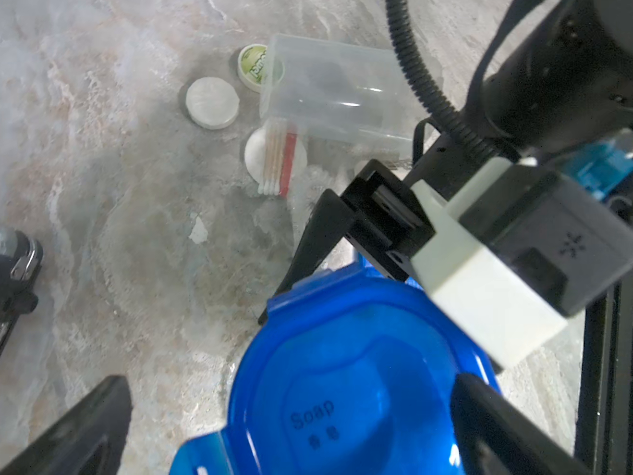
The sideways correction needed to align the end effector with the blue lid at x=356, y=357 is 0.021 metres to the right.
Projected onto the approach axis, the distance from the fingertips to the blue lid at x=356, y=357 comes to 0.006 metres.
